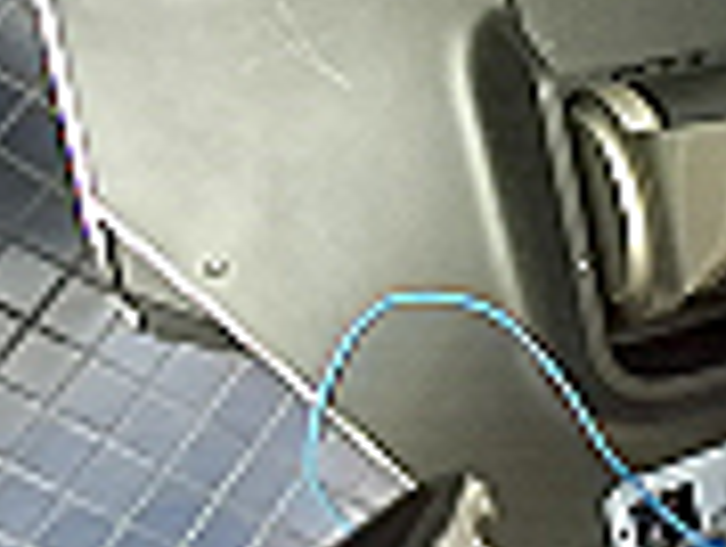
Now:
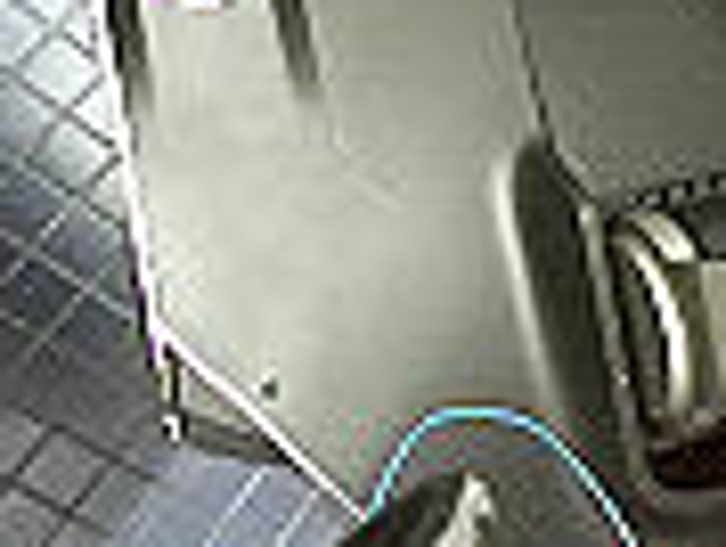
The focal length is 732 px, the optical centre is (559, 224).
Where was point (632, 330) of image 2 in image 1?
[591, 207]
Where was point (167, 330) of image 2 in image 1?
[101, 208]
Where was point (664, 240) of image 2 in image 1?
[624, 110]
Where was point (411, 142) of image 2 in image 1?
[360, 11]
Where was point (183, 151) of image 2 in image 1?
[109, 16]
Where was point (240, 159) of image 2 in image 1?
[172, 26]
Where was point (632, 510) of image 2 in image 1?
[591, 394]
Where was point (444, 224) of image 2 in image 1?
[397, 100]
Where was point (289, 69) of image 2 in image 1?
out of view
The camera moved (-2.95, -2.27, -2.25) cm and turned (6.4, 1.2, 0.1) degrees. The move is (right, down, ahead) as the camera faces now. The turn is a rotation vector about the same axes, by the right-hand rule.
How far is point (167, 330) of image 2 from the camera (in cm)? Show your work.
Match in image 1: (101, 208)
Lens distortion: small
With the camera's turn undone = (101, 208) rotated by (-6.4, -1.2, -0.1) degrees = (78, 291)
Parallax in x = 78 - 167 = -89 px
Pixels from centre = 78 - 559 = -481 px
Depth = (focal length * move right - pixels from centre * move ahead) / parallax = (732 * (-2.95) - (-481) * (-2.25)) / (-89) = (-2159.4 - 1082.25) / (-89) = -3241.65 / (-89) = 36.4 cm
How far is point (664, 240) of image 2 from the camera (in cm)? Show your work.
Match in image 1: (624, 110)
Lens distortion: small
With the camera's turn undone = (624, 110) rotated by (-6.4, -1.2, -0.1) degrees = (608, 193)
Parallax in x = 608 - 664 = -56 px
Pixels from centre = 608 - 559 = 49 px
Depth = (focal length * move right - pixels from centre * move ahead) / parallax = (732 * (-2.95) - 49 * (-2.25)) / (-56) = (-2159.4 - (-110.25)) / (-56) = -2049.15 / (-56) = 36.6 cm
